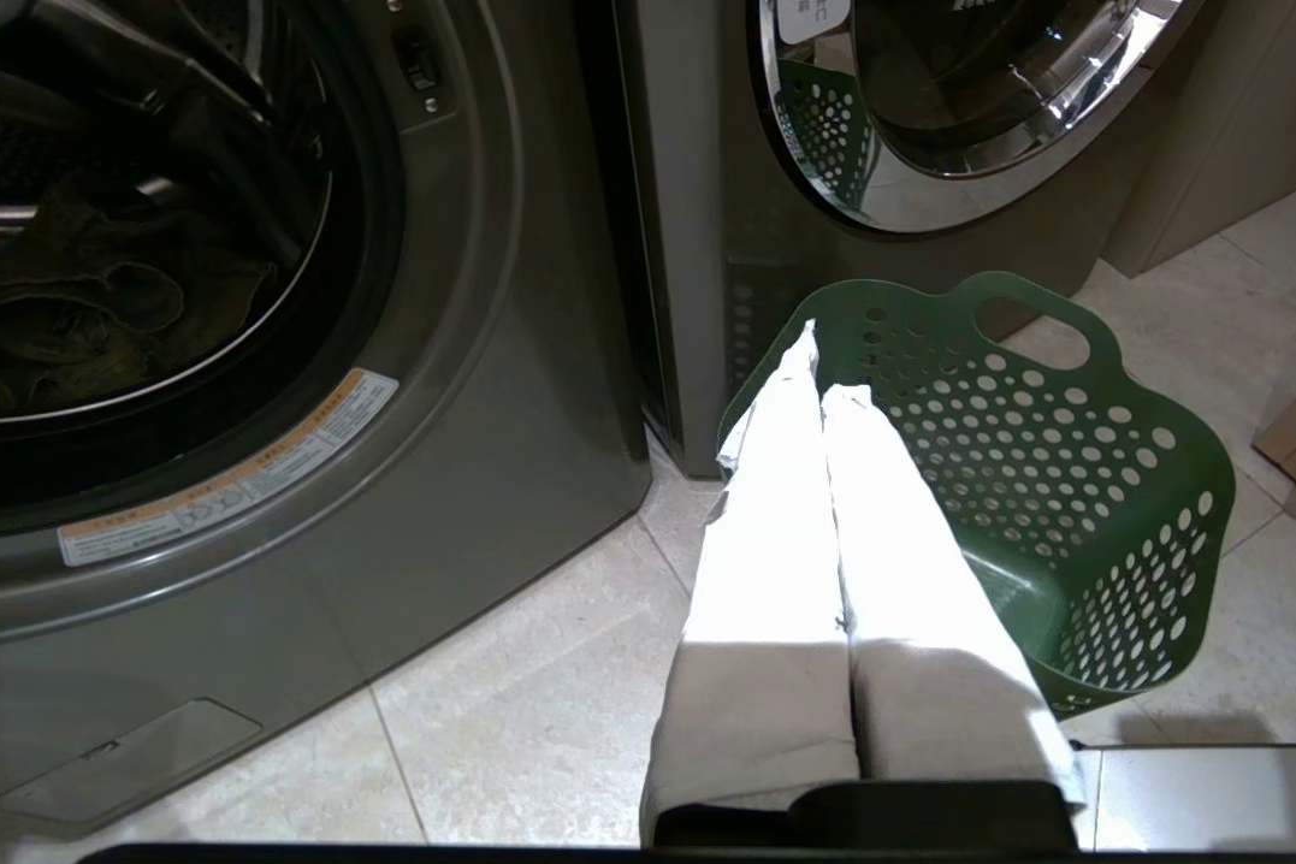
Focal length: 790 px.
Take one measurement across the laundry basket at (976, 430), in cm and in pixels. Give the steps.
Real size ≈ 40.8 cm
Opposite edges: (814, 292), (1205, 626)
Size in the image = √((1205 − 814)² + (626 − 292)²) = 514 px
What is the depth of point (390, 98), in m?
0.461
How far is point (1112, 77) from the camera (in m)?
0.711
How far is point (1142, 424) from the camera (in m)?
0.662
